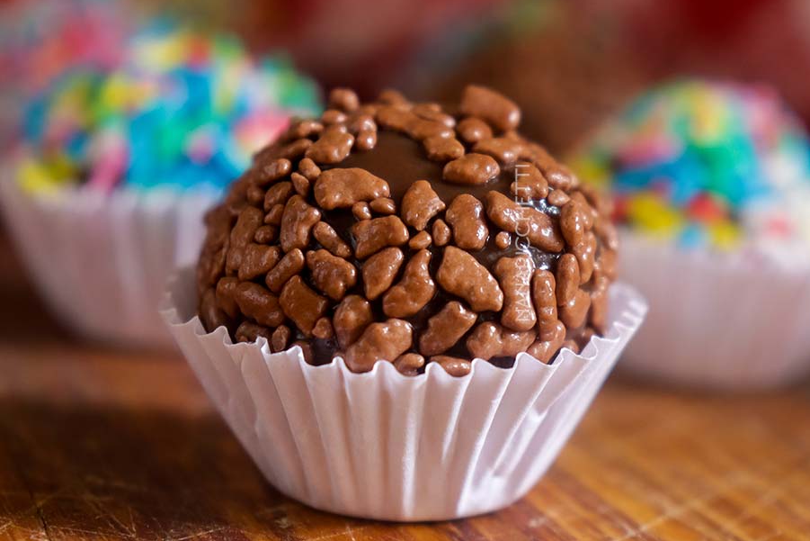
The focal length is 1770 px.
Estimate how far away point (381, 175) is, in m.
0.15
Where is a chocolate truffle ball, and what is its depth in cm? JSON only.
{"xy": [408, 238], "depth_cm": 14.5}
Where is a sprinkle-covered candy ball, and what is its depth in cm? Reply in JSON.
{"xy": [160, 114], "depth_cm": 18.8}
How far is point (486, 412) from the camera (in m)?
0.15
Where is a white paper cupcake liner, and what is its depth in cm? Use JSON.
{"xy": [399, 417], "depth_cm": 14.5}
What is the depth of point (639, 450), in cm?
17.7
